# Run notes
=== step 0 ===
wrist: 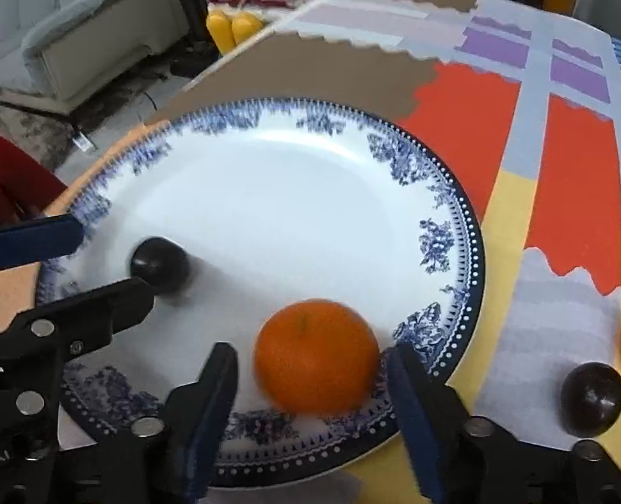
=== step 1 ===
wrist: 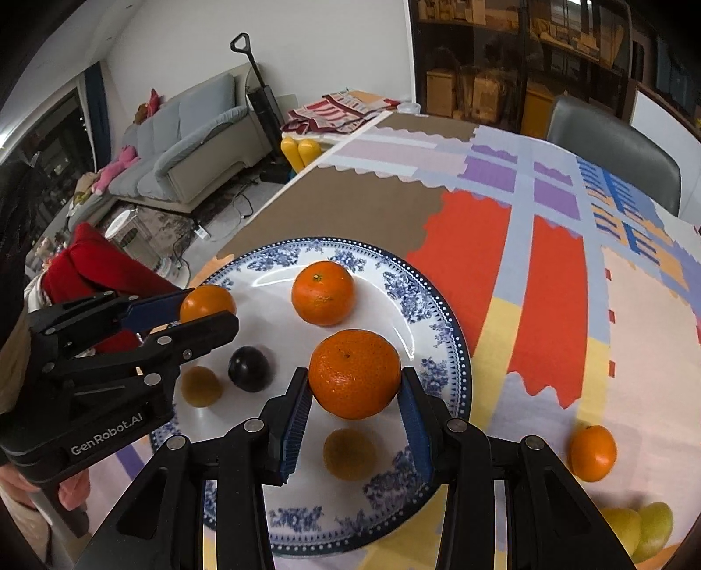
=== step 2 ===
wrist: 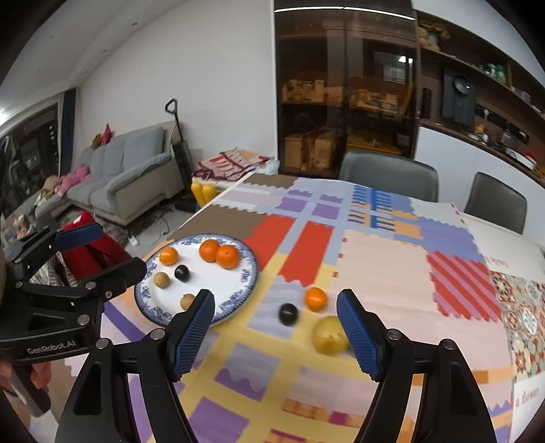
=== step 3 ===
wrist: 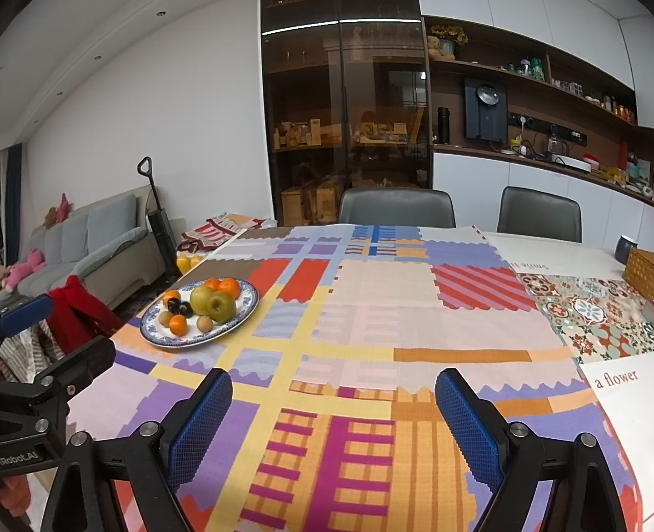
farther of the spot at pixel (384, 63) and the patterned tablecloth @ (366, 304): the spot at pixel (384, 63)
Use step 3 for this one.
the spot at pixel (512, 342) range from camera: 33 cm
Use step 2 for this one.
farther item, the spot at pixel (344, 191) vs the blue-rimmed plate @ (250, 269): the spot at pixel (344, 191)
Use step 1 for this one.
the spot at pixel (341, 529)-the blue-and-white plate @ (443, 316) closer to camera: the spot at pixel (341, 529)
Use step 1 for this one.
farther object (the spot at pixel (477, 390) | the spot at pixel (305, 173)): the spot at pixel (305, 173)
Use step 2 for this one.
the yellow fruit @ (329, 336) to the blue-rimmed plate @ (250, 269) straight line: 17 cm
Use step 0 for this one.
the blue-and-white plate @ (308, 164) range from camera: 22 cm
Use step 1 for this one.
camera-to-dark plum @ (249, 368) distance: 14 cm
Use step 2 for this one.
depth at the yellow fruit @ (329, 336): 21 cm
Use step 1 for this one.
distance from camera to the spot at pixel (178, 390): 16 cm
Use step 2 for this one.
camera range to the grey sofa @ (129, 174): 142 cm
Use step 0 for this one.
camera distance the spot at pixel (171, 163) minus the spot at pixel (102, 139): -131 cm
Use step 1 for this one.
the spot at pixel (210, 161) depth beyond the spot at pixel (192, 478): 131 cm
